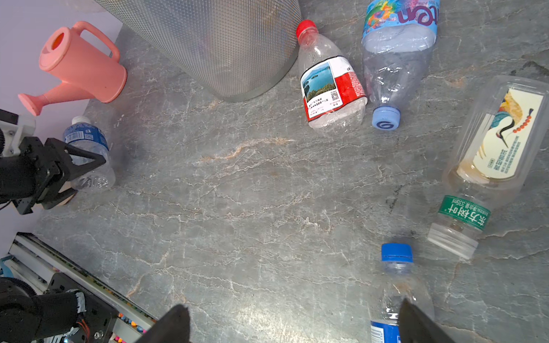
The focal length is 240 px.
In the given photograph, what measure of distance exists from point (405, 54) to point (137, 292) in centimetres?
51.5

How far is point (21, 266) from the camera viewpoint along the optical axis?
56.6 centimetres

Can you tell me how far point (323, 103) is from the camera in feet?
1.059

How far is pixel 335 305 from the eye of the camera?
27.6cm

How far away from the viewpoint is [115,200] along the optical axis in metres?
0.502

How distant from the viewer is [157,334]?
0.258 ft

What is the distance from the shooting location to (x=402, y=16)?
29.4cm

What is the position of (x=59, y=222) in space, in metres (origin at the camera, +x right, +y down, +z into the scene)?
(-0.466, 0.105, 0.560)

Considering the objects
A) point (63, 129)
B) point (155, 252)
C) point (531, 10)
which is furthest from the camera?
point (63, 129)

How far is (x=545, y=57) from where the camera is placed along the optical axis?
25.6 centimetres

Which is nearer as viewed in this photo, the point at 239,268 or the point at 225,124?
the point at 239,268

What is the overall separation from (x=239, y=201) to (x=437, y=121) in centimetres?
28.7

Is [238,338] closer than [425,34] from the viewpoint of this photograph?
No

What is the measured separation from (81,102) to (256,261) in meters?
0.615

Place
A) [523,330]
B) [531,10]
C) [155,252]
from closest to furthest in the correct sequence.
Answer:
[523,330], [531,10], [155,252]

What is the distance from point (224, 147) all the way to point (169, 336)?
0.352 metres

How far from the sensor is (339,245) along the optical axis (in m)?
0.294

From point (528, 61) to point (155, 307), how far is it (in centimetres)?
58.7

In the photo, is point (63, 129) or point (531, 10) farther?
point (63, 129)

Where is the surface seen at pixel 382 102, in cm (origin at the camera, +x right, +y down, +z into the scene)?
(13.6, -8.0, 29.7)

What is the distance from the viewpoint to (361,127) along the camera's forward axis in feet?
1.075

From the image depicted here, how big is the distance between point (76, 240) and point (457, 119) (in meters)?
0.691

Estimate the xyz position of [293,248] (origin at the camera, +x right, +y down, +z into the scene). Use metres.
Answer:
(0.027, 0.096, 0.317)
